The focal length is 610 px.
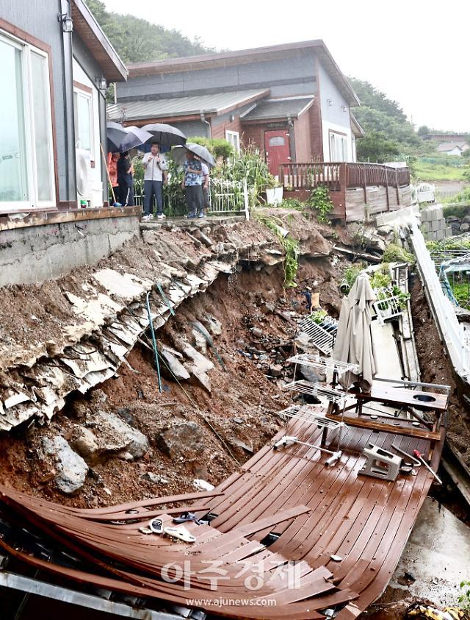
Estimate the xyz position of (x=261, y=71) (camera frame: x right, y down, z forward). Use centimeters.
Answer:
(115, -1025, 2623)

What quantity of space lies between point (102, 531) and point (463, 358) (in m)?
8.28

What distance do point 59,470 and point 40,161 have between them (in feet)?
17.0

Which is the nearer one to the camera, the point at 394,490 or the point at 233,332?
the point at 394,490

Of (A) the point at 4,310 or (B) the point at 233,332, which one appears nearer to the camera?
(A) the point at 4,310

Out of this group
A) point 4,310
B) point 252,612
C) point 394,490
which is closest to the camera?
point 252,612

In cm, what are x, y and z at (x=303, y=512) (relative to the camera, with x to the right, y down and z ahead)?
(75, 222, 668)

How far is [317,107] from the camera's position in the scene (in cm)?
2617

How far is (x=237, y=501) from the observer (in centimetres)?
702

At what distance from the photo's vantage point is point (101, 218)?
9.36 m

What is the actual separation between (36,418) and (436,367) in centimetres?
989

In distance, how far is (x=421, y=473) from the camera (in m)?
8.05

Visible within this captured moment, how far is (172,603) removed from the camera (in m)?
3.62

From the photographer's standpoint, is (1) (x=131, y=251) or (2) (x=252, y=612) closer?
(2) (x=252, y=612)

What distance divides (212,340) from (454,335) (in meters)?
4.56

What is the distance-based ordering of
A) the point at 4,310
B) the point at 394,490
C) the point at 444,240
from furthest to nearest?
the point at 444,240
the point at 394,490
the point at 4,310

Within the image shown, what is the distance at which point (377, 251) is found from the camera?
20234 mm

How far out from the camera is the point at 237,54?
84.4 feet

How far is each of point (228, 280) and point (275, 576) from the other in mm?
8510

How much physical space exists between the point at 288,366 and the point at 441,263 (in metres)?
12.4

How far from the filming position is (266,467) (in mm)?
8094

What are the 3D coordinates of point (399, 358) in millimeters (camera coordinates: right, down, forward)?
(3738, 1104, 13875)

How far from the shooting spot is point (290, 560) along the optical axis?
589 centimetres
